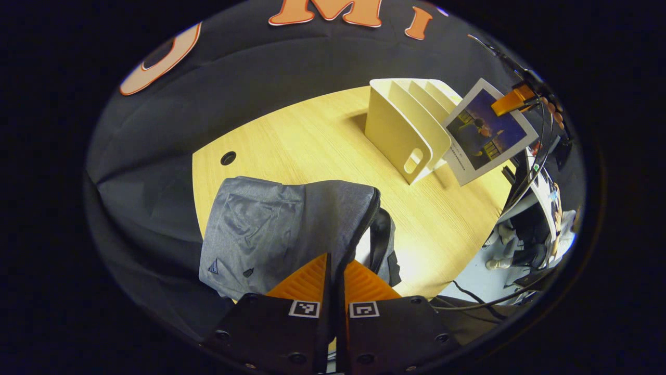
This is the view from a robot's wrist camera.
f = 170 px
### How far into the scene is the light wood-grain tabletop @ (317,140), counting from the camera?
45.3 cm

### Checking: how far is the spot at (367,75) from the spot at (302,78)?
30.1 cm

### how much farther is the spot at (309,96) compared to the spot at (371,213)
39.5 cm

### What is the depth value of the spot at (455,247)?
30.9 cm

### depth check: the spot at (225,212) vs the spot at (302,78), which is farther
the spot at (302,78)

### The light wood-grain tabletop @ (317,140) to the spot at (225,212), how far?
32.4 cm

